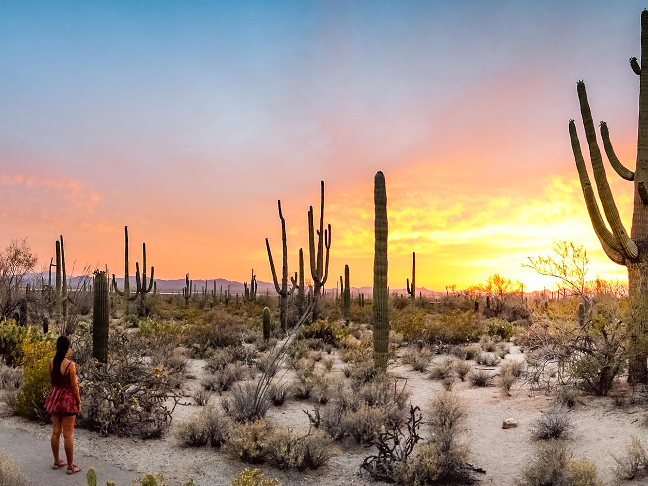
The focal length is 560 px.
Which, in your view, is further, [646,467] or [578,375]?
[578,375]

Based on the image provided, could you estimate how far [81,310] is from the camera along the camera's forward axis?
62.5ft

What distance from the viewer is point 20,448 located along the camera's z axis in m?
8.66

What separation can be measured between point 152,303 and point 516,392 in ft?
104

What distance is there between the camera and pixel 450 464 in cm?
762

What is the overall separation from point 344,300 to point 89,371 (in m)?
19.9

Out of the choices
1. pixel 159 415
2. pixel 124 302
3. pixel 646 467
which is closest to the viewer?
pixel 646 467

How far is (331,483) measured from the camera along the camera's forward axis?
303 inches

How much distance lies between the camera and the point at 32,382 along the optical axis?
10.4 m

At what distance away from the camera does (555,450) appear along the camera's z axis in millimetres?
7348

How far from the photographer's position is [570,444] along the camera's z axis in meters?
8.61

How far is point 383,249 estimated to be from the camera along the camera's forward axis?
14.1m

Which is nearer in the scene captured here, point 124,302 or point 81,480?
point 81,480

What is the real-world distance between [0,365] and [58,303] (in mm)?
16990

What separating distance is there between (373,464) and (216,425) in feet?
8.96

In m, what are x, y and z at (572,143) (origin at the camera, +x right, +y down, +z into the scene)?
(5.77, -2.32, 12.55)

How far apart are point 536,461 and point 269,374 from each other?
6.36 m

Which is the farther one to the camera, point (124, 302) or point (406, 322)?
point (124, 302)

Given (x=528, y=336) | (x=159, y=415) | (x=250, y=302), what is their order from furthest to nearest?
(x=250, y=302) → (x=528, y=336) → (x=159, y=415)

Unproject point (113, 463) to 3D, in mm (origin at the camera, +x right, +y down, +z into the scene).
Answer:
(-2965, 3123, 8179)

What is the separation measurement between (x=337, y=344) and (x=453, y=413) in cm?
1118

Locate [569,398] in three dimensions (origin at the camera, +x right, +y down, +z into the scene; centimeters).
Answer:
(484, 307, 1064)

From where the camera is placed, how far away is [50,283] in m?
37.5
